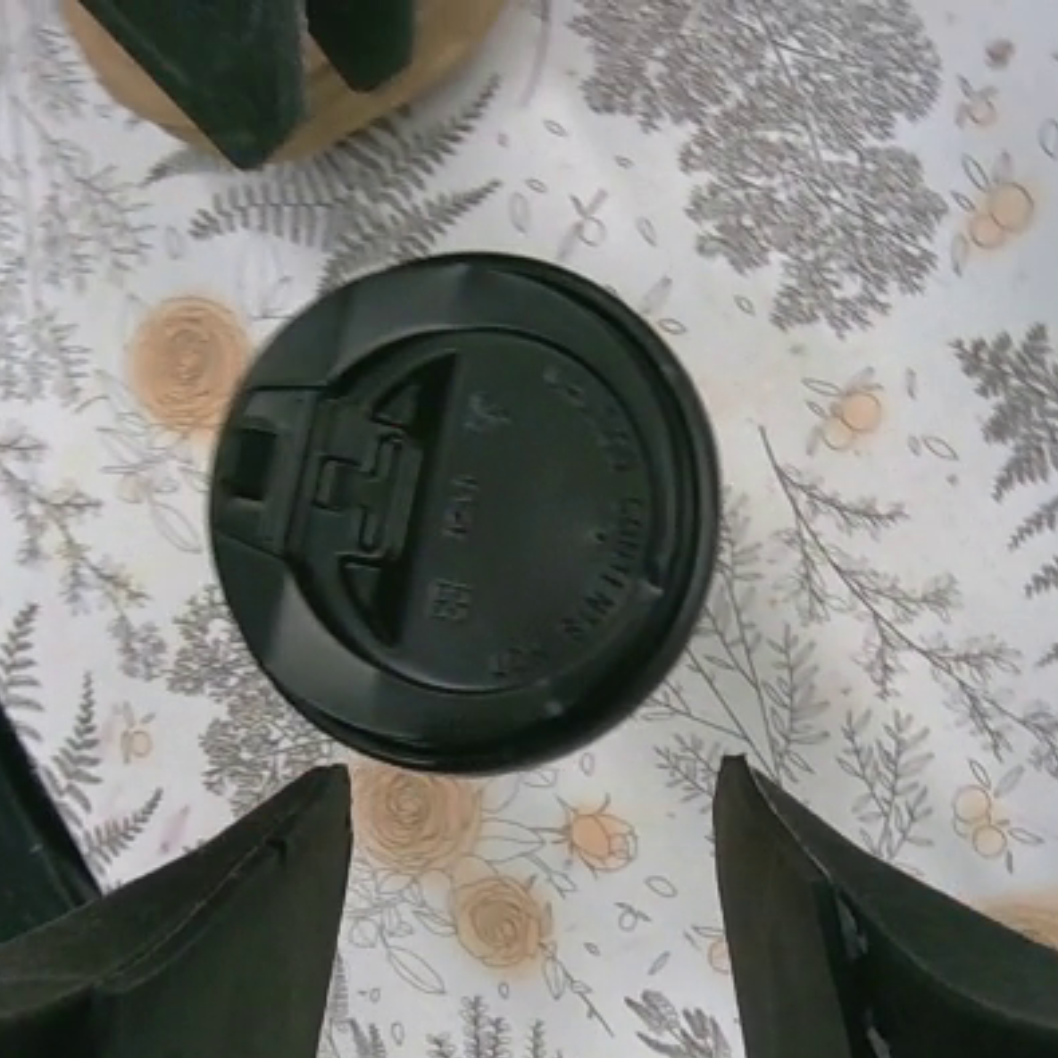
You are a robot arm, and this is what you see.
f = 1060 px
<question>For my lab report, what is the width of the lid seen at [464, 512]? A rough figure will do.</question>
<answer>about 9 centimetres</answer>
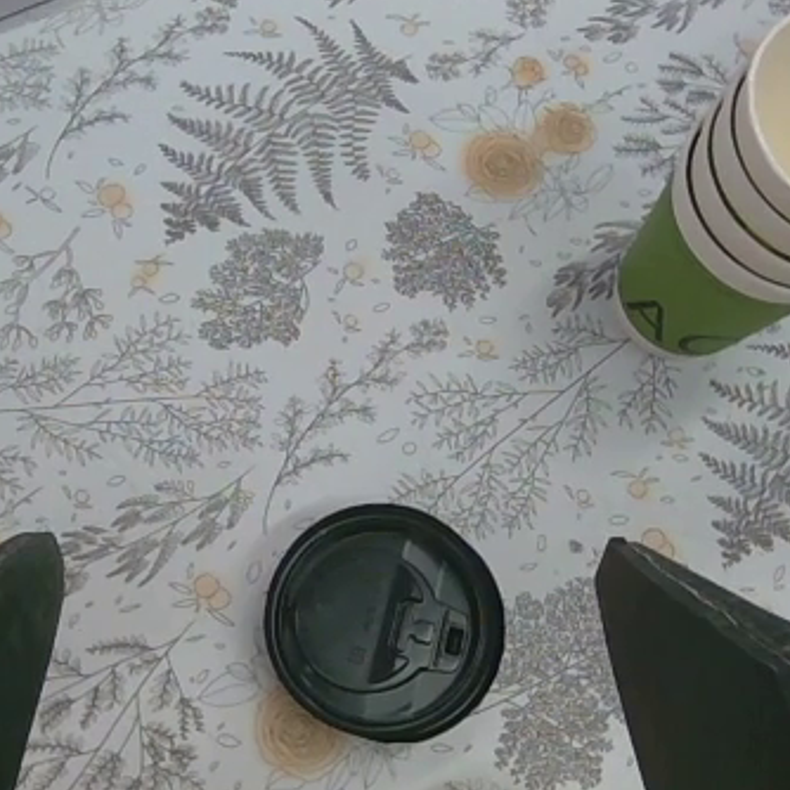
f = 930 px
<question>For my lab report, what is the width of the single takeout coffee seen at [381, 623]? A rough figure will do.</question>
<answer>about 10 centimetres</answer>
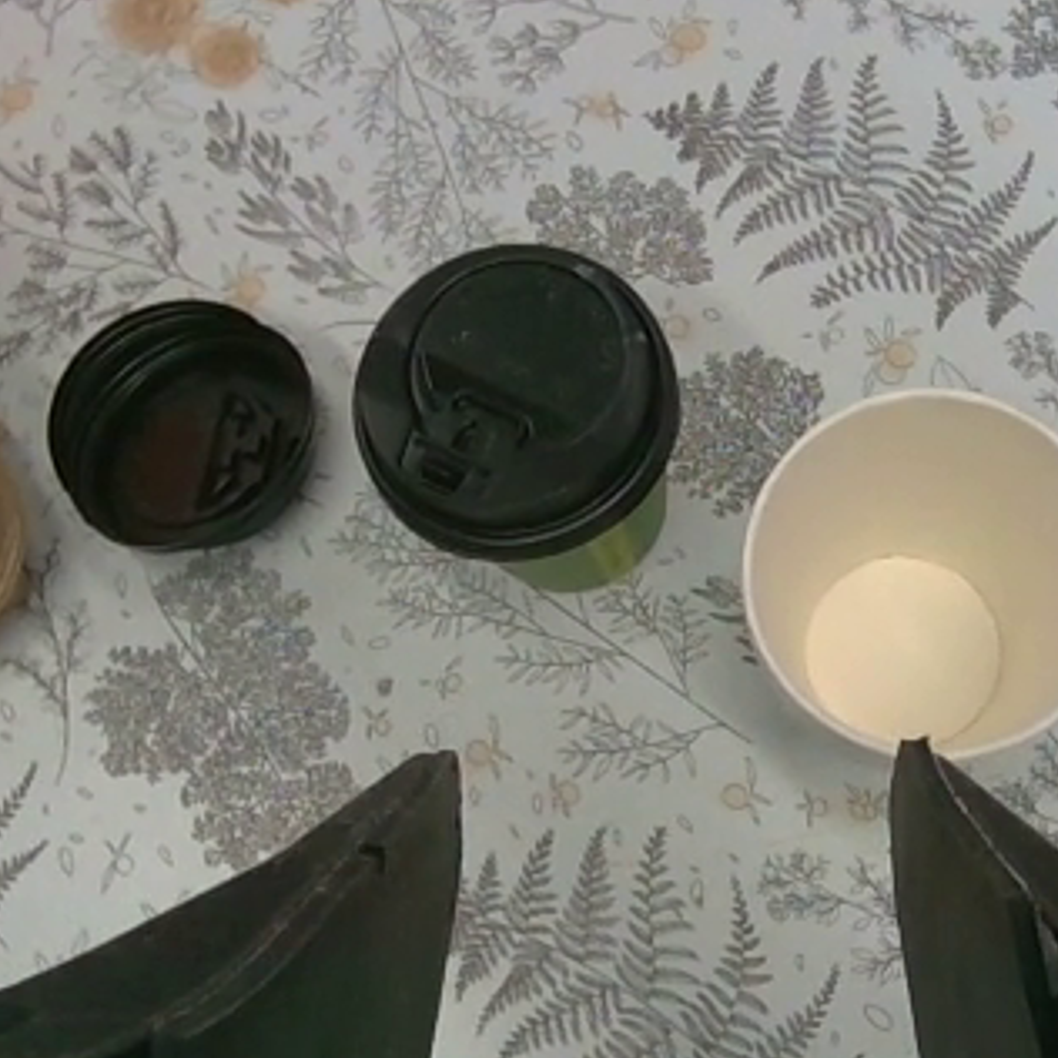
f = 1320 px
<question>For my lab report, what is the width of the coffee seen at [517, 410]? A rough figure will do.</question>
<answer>about 9 centimetres</answer>
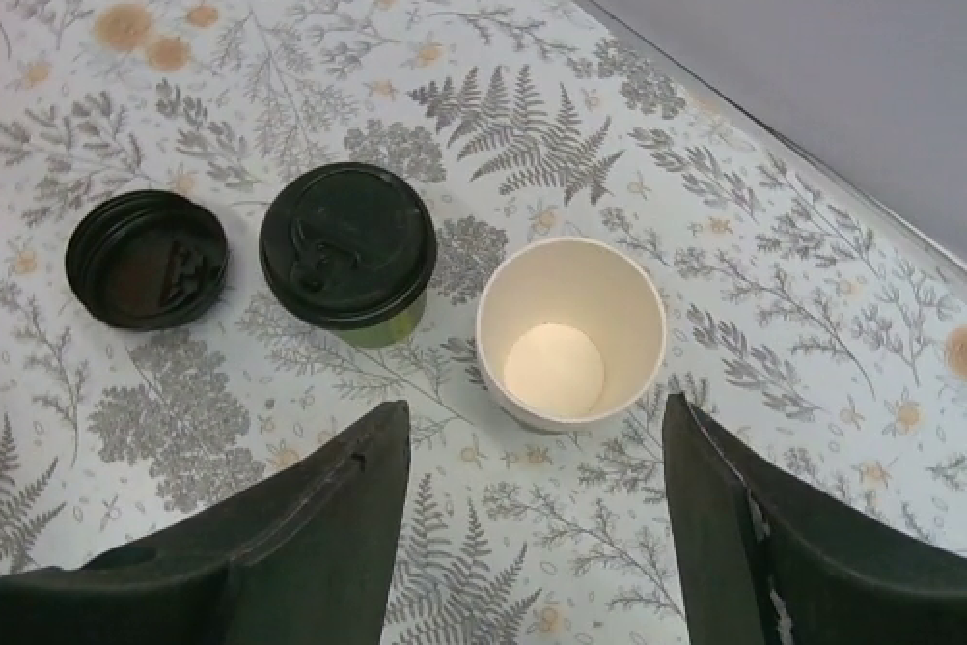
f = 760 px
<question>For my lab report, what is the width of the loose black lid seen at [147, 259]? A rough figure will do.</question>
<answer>about 10 centimetres</answer>
